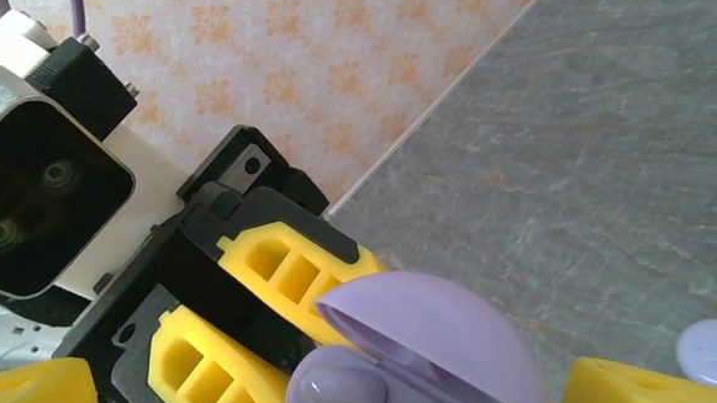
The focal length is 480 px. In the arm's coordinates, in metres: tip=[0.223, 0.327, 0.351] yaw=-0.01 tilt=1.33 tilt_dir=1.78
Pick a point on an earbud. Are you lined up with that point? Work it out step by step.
Earbud: at (348, 397)
Where the gripper would land if lowered vertically: (329, 380)
Offset right in the picture ≈ 0.003 m
Offset up in the picture ≈ -0.004 m
Picture right, in the arm's axes = (cos(yaw), sin(yaw)) = (cos(-0.01), sin(-0.01)) = (1.000, -0.010)
Picture up, in the arm's axes = (-sin(yaw), cos(yaw)) = (0.010, 1.000)
Move = offset right × picture right + offset up × picture up = 0.003 × (1.000, -0.010) + (-0.004) × (0.010, 1.000) = (0.003, -0.004) m
Target = tip + move = (0.223, 0.327) + (0.003, -0.004) = (0.226, 0.323) m
Length of the move = √(0.003² + (-0.004)²) = 0.005 m
Lined up (within 0.02 m)? 0.005 < 0.02, so yes
